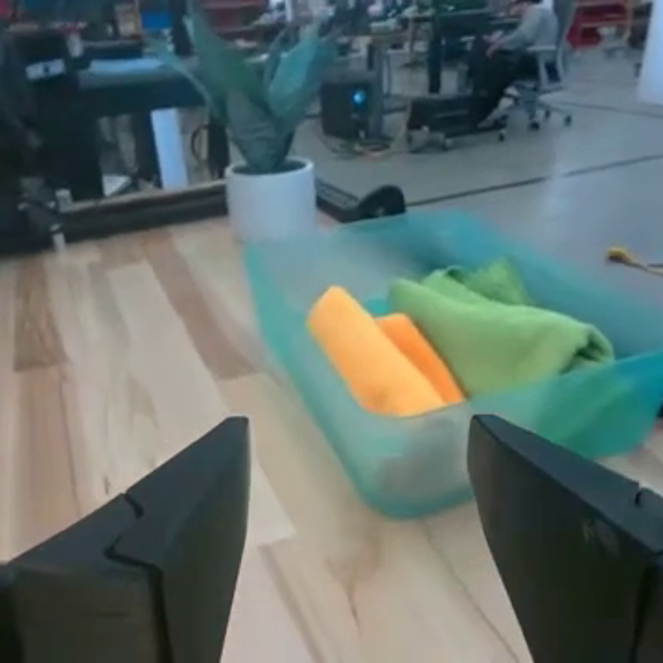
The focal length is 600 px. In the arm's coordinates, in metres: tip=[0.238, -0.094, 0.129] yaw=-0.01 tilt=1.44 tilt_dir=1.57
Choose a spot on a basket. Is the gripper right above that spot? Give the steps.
Basket: pixel (632, 376)
Where the gripper would land: below the picture
Gap right in the picture ≈ 0.147 m
Gap up in the picture ≈ 0.158 m
Picture right, in the arm's axes = (cos(yaw), sin(yaw)) = (cos(-0.01), sin(-0.01)) = (1.000, -0.010)
Picture up, in the arm's axes = (-sin(yaw), cos(yaw)) = (0.010, 1.000)
Move = gap right × picture right + gap up × picture up = 0.147 × (1.000, -0.010) + 0.158 × (0.010, 1.000) = (0.149, 0.157) m
Goal = tip + move = (0.238, -0.094) + (0.149, 0.157) = (0.387, 0.063) m
Length of the move = √(0.149² + 0.157²) = 0.216 m
Lined up (within 0.02 m)? 0.216 ≥ 0.02, so no
